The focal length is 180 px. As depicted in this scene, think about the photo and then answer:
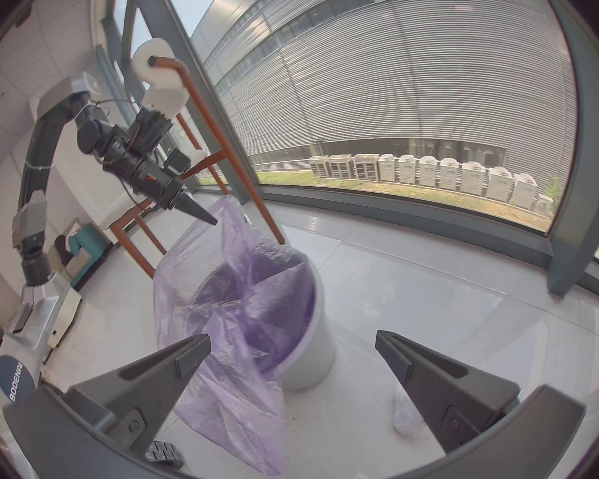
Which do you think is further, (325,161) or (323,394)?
(325,161)

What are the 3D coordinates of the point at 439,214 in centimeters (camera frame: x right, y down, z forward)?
(42.9, -8.1, 47.5)

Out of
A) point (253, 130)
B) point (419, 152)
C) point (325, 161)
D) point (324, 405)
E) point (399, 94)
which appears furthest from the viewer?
point (253, 130)

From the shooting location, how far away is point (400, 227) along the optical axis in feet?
1.83

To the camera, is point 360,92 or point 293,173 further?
point 293,173

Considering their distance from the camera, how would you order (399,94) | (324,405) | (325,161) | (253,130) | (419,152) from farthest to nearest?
1. (253,130)
2. (325,161)
3. (419,152)
4. (399,94)
5. (324,405)

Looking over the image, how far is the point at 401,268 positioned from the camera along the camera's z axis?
450 millimetres

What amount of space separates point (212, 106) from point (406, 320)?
127.6 centimetres

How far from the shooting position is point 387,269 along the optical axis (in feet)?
1.52

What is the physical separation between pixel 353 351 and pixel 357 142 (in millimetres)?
630

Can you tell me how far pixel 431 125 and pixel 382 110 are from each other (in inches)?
5.80

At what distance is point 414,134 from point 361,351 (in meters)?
0.59

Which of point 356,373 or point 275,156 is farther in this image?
point 275,156

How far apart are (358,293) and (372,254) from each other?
0.454 feet

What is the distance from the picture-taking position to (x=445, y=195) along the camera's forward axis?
47.3 cm

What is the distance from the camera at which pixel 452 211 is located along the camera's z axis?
0.46 m

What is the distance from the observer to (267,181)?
1.10 m

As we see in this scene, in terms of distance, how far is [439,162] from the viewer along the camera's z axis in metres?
0.43

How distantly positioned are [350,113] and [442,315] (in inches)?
24.78

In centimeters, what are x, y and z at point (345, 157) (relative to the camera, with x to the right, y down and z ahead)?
(17.5, -31.3, 65.4)

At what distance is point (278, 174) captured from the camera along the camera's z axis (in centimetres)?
98.6

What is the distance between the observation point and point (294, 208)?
874 mm

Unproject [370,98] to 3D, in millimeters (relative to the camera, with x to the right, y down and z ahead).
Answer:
(212, -422, 442)
